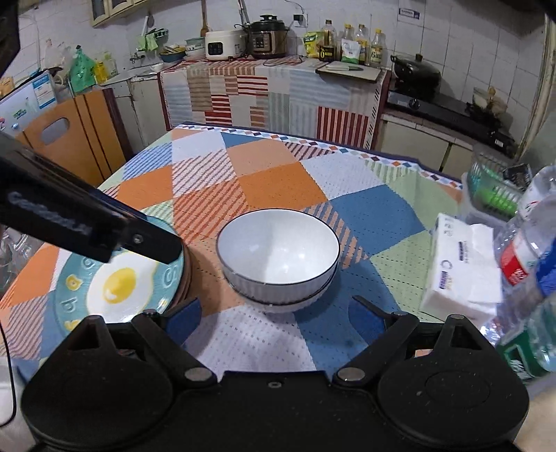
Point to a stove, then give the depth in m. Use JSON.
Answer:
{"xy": [448, 108], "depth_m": 0.887}

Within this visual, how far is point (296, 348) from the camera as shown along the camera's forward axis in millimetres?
255

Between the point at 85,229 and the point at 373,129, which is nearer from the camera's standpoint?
the point at 85,229

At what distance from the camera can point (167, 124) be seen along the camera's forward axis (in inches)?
62.57

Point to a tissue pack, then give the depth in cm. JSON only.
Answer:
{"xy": [462, 264], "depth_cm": 24.1}

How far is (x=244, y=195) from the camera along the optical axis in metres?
0.421

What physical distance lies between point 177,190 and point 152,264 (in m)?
0.186

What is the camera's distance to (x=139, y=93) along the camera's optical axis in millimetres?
1476

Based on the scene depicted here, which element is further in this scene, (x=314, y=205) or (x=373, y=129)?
(x=373, y=129)

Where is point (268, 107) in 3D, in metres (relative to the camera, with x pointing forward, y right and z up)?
(1.232, -0.024, 0.706)

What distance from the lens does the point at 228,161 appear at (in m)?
0.494

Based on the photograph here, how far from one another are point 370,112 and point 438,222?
94.3cm

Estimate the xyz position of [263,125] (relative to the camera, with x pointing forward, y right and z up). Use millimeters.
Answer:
(1323, -55, 644)

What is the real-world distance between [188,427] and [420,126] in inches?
50.05

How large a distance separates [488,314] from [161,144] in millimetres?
725

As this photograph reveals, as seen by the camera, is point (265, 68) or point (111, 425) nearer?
point (111, 425)

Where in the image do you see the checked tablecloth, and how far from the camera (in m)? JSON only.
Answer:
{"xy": [278, 177], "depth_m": 0.448}

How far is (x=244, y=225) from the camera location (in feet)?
0.928

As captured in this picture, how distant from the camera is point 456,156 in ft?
3.104

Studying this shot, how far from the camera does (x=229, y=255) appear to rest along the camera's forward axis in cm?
25.9
